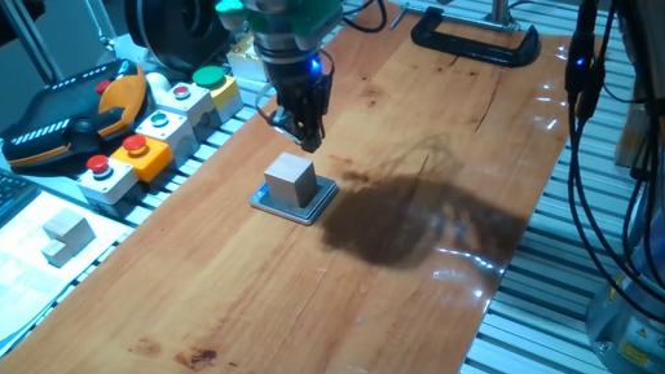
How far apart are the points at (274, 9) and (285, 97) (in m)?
0.14
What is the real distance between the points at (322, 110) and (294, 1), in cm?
21.1
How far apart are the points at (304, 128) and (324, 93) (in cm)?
6.4
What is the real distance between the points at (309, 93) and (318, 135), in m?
0.08
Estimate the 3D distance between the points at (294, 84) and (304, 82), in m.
0.01
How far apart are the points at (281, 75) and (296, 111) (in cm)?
6.6
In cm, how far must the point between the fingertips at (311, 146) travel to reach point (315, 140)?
1.3
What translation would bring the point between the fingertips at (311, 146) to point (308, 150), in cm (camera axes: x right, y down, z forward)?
-0.1, 0.8, -1.6
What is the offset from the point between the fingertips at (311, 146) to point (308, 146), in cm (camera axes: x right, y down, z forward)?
-0.1, 0.3, -2.0
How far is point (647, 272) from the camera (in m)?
0.69
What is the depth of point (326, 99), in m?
0.89
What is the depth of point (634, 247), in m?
0.72
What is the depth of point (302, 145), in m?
0.90
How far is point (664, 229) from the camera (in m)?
0.69
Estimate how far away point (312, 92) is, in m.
0.85
